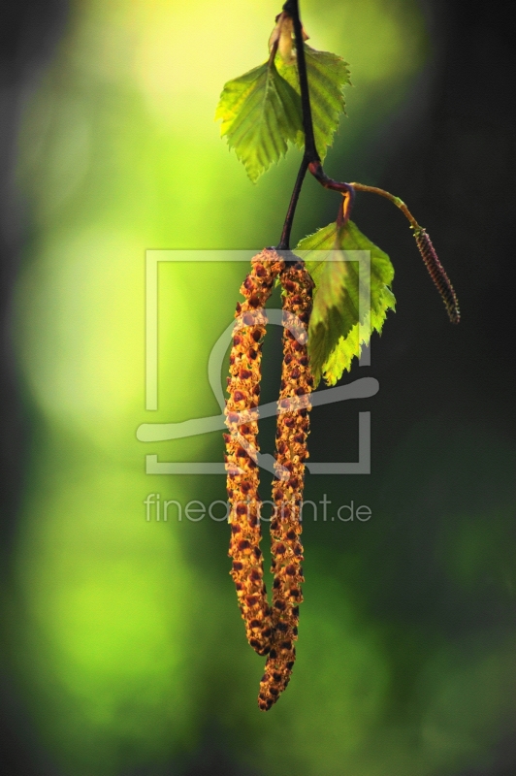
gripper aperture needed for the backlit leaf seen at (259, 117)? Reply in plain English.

About 1.2 centimetres across.

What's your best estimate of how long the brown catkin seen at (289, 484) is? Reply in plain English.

Around 6.2 centimetres long.

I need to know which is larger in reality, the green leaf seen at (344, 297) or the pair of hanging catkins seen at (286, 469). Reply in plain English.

I think the pair of hanging catkins.

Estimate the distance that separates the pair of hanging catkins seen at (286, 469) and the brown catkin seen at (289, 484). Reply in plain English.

Just about 0.2 centimetres.

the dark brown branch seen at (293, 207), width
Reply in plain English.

Close to 0.1 centimetres.

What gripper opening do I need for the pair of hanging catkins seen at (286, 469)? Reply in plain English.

1.0 centimetres

